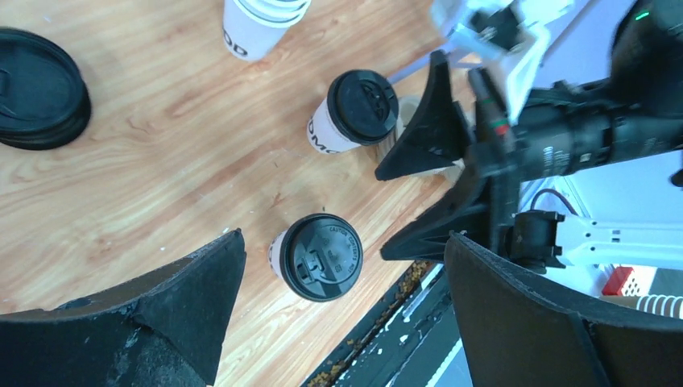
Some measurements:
### Quick one: the black lid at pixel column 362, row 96 relative to the gripper fingertips, in cm, axes x right, y down, z forward?
[1.8, -13.2, 24.8]

### Measured from the gripper fingertips, where does the cup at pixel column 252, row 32 sit? Use cm and the camera axes x right, y down, z forward, and give x, y, z.
[-10.5, -20.2, 23.9]

